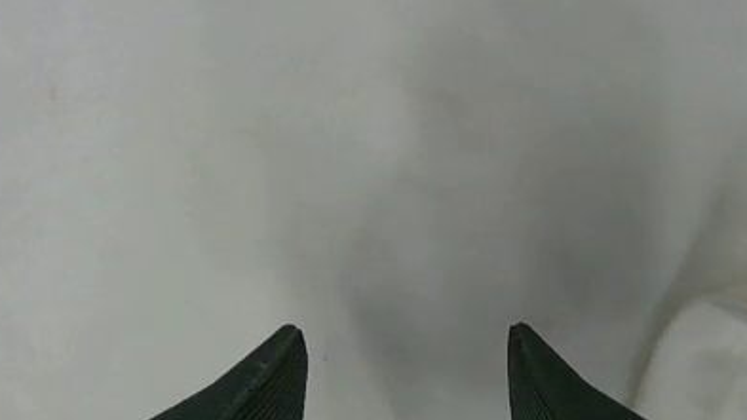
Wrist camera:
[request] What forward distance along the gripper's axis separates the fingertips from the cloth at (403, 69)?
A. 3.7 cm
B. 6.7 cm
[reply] A
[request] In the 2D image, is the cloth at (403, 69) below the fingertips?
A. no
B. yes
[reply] A
